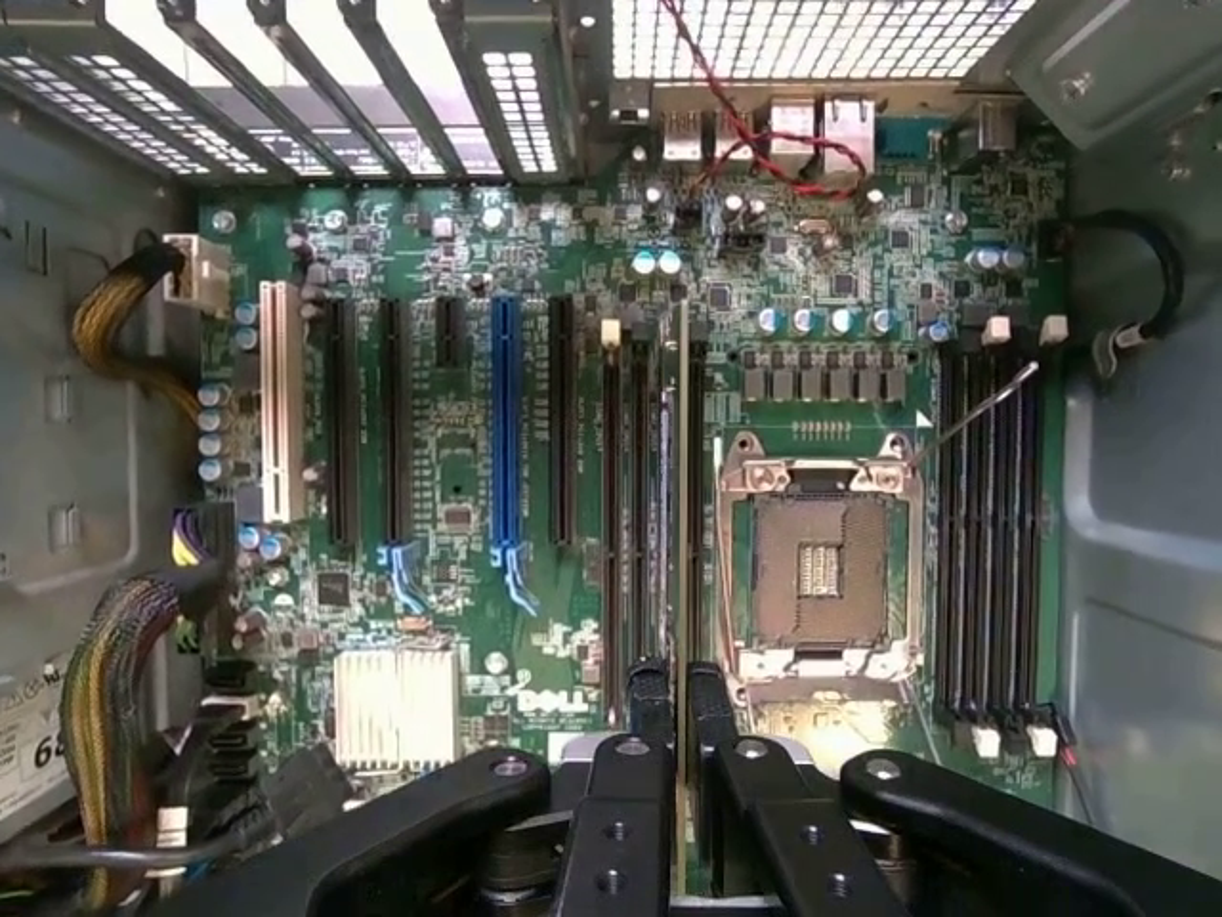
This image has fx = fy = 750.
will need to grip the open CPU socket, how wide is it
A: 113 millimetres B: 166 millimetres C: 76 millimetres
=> C: 76 millimetres
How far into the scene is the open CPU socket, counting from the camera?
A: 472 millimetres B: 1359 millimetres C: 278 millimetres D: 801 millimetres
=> C: 278 millimetres
